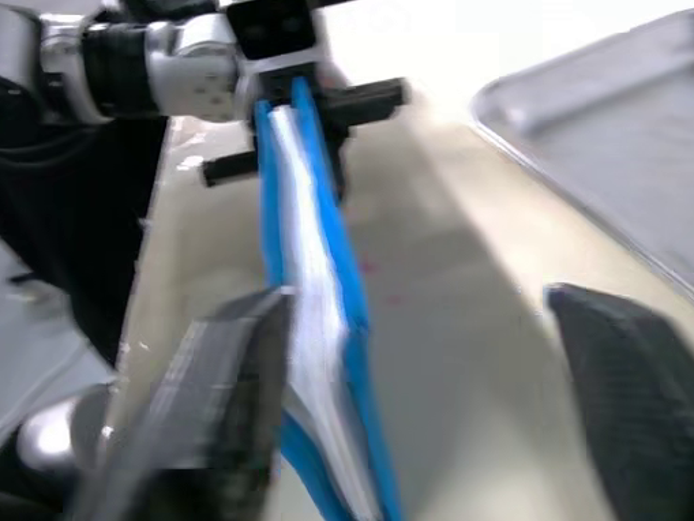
Q: Depth-wise, the spot at pixel column 326, row 214 or the spot at pixel column 224, row 71: which comes first?
A: the spot at pixel column 326, row 214
Q: Depth-wise, the spot at pixel column 134, row 300 or the spot at pixel column 285, row 15: which comes first?
A: the spot at pixel column 285, row 15
Q: Depth-wise, the spot at pixel column 287, row 343 or the spot at pixel column 311, row 78: which comes first?
A: the spot at pixel column 287, row 343
